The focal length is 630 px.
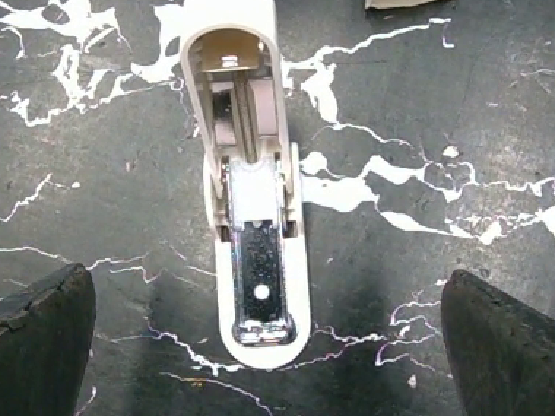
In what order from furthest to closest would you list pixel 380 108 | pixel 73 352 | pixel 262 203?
pixel 380 108
pixel 262 203
pixel 73 352

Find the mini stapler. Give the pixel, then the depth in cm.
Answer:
[246,175], 18.1 cm

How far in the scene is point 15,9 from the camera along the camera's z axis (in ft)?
0.692

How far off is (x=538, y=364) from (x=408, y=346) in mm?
101

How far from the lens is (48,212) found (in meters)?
0.203

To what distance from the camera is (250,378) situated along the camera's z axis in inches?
7.69

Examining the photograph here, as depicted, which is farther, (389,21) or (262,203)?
(389,21)

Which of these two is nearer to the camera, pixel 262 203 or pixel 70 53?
pixel 262 203

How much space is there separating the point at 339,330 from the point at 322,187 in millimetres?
45

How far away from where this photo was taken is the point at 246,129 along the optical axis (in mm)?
170

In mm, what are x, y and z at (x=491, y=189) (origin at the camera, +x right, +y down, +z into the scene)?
(67, -6, 198)

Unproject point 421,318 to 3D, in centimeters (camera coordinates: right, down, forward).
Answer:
(4.4, 3.4, 19.5)

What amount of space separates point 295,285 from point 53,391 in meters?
0.085

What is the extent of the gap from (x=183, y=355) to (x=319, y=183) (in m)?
0.069

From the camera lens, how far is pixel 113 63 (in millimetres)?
207

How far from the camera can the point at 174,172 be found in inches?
7.99

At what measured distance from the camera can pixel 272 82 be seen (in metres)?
0.148

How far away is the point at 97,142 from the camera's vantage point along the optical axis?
0.205 meters
